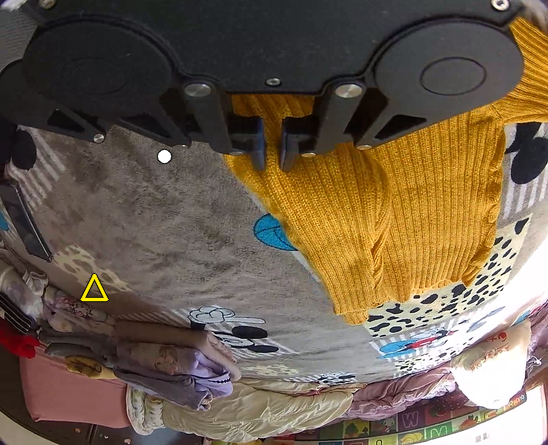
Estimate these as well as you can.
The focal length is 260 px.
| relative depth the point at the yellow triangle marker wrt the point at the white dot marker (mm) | 185 |
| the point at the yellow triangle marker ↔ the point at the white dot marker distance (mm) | 350 |
